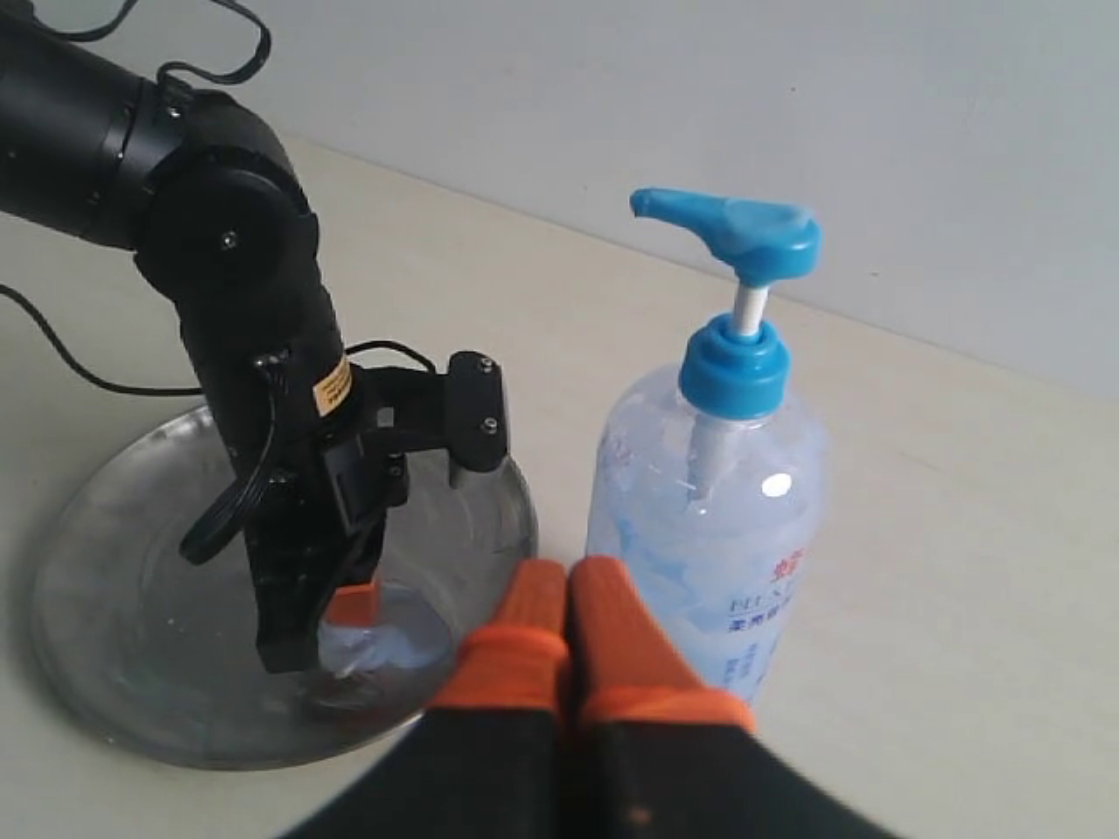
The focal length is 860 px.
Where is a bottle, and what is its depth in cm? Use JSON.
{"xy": [708, 479], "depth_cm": 29.8}
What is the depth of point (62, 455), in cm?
52.8
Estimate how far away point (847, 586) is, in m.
0.487
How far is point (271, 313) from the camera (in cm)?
31.0
